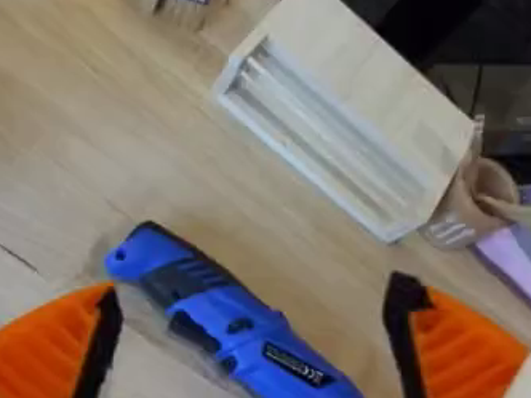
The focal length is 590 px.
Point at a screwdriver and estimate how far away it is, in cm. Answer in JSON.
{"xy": [245, 347], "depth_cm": 35.3}
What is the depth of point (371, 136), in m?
0.431
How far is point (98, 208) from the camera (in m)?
0.388
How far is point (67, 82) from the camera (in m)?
0.409
